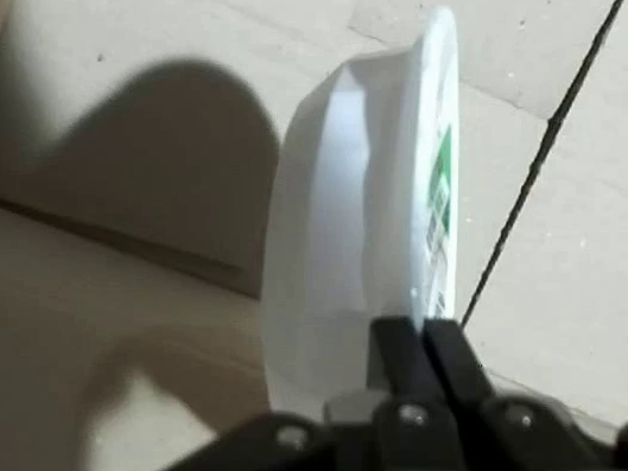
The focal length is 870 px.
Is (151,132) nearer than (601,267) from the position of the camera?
Yes

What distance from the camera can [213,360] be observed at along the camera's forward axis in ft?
0.874

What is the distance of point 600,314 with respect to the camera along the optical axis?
0.459 metres

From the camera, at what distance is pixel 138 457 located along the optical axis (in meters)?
0.266

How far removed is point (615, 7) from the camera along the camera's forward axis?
42.1cm

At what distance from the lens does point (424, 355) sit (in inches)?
6.07

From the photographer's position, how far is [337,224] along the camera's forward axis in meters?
0.166

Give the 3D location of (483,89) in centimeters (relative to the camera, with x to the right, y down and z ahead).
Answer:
(7.8, -6.7, 41.5)

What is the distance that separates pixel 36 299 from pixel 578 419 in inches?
12.25

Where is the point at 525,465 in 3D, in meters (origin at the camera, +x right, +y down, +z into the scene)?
(0.028, 0.030, 0.115)

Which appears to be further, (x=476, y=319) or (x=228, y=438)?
(x=476, y=319)

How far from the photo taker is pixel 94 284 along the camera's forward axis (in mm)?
299

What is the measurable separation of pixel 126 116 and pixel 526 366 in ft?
0.784

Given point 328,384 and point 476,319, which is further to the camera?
point 476,319

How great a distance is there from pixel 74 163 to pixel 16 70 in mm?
45

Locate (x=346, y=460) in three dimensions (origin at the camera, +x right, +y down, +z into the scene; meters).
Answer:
(0.005, 0.033, 0.125)

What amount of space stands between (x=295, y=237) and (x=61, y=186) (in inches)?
9.15

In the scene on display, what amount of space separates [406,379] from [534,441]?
1.02 inches

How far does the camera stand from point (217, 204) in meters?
0.394

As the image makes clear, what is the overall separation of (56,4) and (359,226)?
24.5 cm

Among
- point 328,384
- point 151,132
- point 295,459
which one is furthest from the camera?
point 151,132

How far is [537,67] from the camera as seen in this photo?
0.418 m

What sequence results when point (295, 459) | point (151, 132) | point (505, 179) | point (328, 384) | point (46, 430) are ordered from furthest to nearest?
point (505, 179)
point (151, 132)
point (46, 430)
point (328, 384)
point (295, 459)
